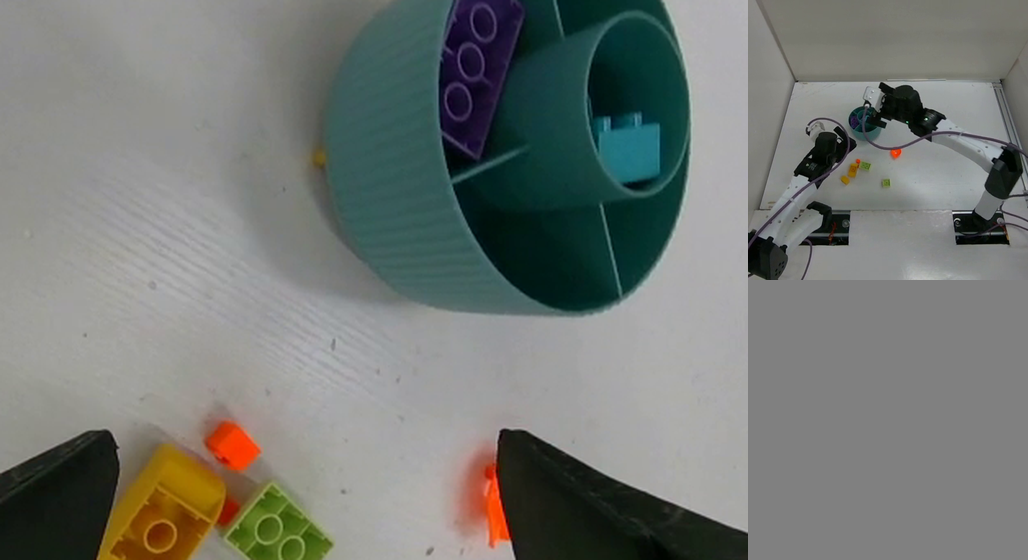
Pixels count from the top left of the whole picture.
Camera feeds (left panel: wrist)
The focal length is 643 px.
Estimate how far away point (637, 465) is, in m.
0.445
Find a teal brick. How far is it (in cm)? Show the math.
Location: (632, 145)
Endpoints: (625, 116), (634, 182)
Size in pixels = √((634 − 625)² + (182 − 116)²) = 67 px
Actual size ≈ 2.4 cm
Distance = focal length × actual size ÷ size in pixels = 643 × 2.4 ÷ 67 = 23.0 cm
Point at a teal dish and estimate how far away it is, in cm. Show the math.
Location: (404, 187)
Endpoints: (324, 144), (689, 144)
Size in pixels = 689 − 324 = 365 px
Actual size ≈ 13.8 cm
Distance = focal length × actual size ÷ size in pixels = 643 × 13.8 ÷ 365 = 24.3 cm
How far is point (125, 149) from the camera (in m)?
0.248
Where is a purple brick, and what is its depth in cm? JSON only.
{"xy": [478, 56], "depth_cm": 23.0}
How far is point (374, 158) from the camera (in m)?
0.235
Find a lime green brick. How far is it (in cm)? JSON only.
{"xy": [277, 537], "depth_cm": 27.5}
